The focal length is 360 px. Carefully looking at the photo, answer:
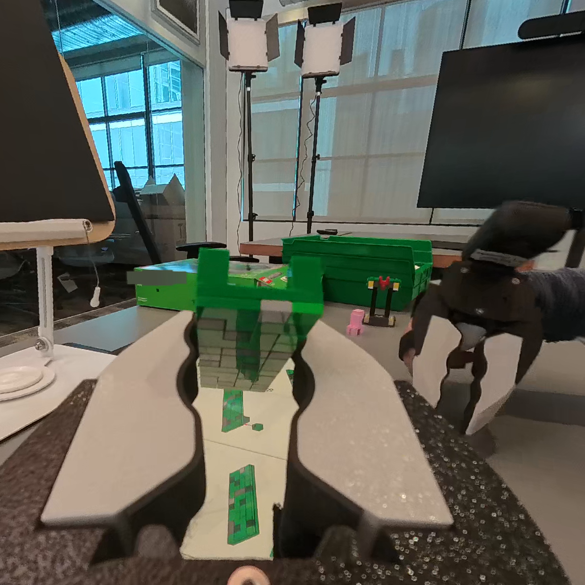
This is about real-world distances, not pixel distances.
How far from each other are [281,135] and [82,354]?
462.1 cm

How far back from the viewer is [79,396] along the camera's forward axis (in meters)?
0.08

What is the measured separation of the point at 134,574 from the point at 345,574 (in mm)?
30

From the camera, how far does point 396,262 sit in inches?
28.94

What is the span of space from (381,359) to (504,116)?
111.25 inches

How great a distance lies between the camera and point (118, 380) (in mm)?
85

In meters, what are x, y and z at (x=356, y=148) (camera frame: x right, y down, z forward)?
(0.643, -1.533, 4.418)

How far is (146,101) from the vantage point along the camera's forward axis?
4907 millimetres

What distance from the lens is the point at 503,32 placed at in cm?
392.4

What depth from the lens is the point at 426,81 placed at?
4.13 metres

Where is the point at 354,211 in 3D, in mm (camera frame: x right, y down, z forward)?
(662, -874, 4529)

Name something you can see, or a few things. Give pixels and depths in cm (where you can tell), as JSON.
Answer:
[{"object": "green bin", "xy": [363, 269]}, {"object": "green box", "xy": [169, 287]}, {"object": "small black model", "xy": [382, 301]}, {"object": "open instruction booklet", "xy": [243, 459], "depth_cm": 25.7}]

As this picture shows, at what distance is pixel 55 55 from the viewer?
42.1 centimetres

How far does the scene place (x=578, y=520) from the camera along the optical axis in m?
0.24
